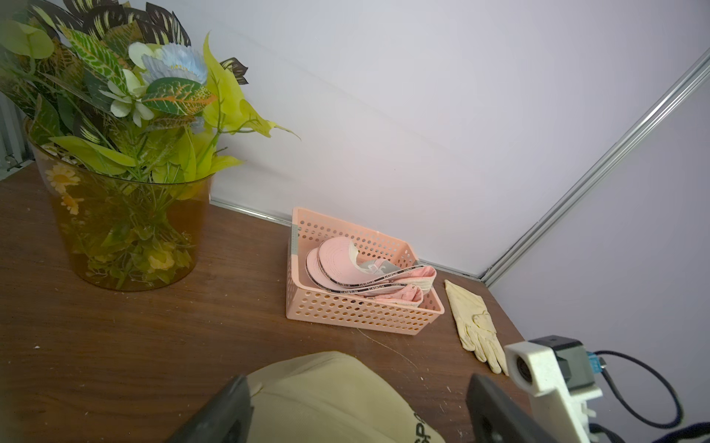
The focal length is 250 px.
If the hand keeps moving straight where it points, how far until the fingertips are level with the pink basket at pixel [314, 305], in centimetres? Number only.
24.1

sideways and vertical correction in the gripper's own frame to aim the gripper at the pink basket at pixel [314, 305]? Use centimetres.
6.3 to the left and 17.1 down

